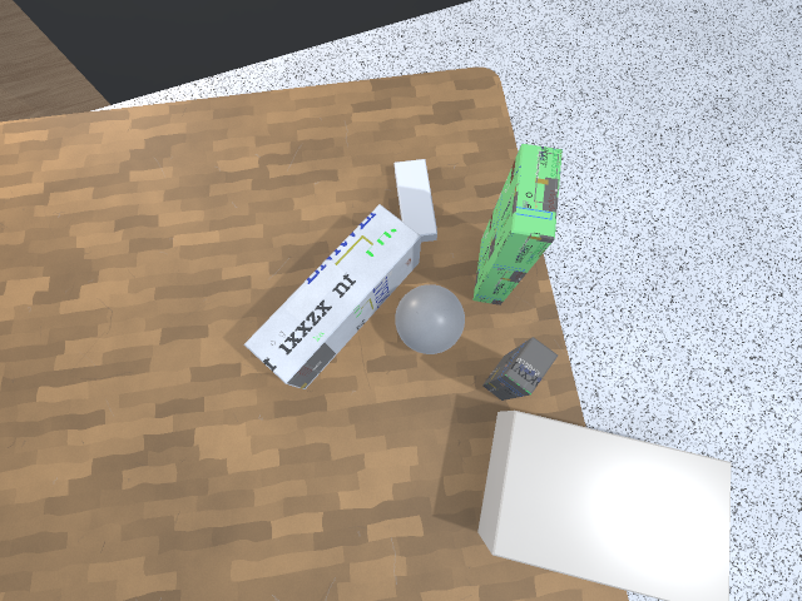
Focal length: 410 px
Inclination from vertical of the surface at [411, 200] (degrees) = 90 degrees
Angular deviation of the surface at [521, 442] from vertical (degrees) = 90 degrees
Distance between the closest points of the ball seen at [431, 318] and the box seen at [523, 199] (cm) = 1.4 cm
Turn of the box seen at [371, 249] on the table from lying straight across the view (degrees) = 49 degrees
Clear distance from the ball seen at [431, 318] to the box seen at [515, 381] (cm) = 2.9 cm
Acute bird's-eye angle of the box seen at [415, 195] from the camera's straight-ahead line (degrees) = 5 degrees
